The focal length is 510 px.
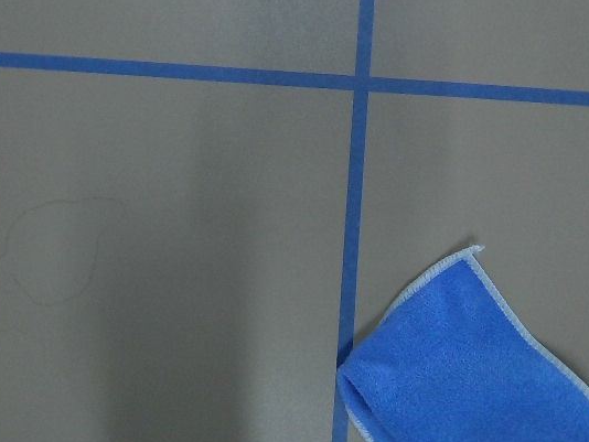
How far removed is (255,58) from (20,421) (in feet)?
0.936

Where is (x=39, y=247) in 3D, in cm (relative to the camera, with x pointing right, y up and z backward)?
(-16.9, -1.7, -34.1)

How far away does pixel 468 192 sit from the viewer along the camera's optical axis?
341 mm

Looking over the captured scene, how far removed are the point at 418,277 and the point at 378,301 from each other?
0.102 feet

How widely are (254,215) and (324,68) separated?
0.362 ft

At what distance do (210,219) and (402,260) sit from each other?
0.431 feet

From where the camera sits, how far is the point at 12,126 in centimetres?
34.3

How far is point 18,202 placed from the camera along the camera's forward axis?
13.47 inches

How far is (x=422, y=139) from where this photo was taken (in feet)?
1.122

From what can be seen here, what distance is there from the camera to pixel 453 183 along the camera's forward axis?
342 millimetres

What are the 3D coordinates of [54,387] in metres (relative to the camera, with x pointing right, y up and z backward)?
(-0.157, -0.109, -0.339)

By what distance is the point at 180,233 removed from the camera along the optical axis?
0.341m

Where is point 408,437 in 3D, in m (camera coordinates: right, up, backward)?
(0.074, -0.140, -0.333)

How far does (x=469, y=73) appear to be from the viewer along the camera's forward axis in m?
0.343

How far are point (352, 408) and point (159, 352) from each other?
0.131 meters

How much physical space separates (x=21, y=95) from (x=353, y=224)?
9.43 inches

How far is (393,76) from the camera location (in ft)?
1.125

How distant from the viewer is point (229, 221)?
0.341 meters
